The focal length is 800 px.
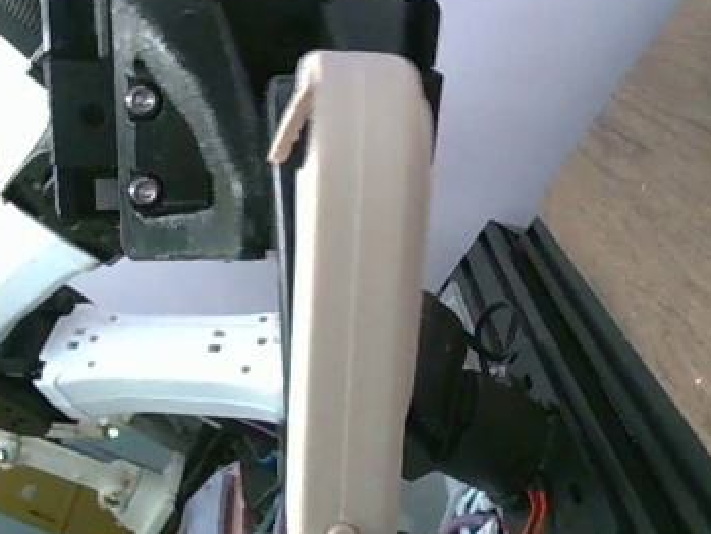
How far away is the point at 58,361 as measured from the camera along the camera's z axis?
48.5cm

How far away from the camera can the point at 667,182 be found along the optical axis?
50.4 cm

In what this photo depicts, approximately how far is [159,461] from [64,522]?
8.474ft

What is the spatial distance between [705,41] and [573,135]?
0.176 meters

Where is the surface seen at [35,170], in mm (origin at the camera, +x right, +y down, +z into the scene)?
(-134, -40, 329)

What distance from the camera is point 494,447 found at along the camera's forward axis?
1.438 ft

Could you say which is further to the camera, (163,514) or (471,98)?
(163,514)

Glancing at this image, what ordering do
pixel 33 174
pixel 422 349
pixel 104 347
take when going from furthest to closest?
1. pixel 104 347
2. pixel 422 349
3. pixel 33 174

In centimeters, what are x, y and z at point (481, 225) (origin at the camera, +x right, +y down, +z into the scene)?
(11.7, -3.8, 75.0)

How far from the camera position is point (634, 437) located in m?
0.419

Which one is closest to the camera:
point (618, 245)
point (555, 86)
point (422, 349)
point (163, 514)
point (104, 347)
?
point (422, 349)

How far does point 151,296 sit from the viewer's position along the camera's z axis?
30.87 inches

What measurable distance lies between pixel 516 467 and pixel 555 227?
0.748 ft

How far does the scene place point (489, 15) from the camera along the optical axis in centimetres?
67.0

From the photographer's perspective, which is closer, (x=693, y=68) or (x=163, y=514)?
(x=693, y=68)

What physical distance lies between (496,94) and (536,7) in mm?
77

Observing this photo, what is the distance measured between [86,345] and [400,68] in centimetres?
44.5

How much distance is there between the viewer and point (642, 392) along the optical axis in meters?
0.429

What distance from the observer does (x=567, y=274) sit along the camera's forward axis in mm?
564

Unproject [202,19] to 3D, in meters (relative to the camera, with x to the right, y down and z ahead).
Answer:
(-0.032, -0.052, 0.168)

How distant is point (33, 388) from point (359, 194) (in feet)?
1.544

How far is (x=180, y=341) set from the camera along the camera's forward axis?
1.516ft

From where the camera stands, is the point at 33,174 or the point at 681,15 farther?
the point at 681,15
